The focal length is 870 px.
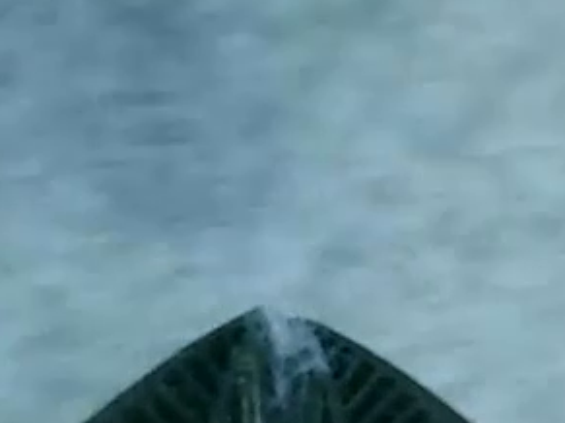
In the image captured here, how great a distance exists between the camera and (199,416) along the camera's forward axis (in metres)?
0.107

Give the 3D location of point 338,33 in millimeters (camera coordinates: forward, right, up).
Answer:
(131, 8, 27)

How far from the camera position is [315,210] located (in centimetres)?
14.1

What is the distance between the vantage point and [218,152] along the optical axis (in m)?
0.138

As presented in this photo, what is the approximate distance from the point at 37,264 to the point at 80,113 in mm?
27

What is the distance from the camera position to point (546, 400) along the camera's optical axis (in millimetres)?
153

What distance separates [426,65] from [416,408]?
53 millimetres

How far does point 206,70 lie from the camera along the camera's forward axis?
0.134m

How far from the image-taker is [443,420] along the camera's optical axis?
0.104 m

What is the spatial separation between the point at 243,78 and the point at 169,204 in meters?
0.024

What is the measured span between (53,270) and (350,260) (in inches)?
1.90

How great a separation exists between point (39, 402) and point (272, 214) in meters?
0.053

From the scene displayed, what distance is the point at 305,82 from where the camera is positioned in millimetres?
134

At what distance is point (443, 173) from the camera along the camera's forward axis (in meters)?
0.138

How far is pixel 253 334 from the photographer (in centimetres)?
12.1

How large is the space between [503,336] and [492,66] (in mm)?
47

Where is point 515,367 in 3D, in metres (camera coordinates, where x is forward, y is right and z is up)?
(0.151, 0.041, -0.027)

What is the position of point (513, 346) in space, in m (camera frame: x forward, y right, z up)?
(0.149, 0.040, -0.023)
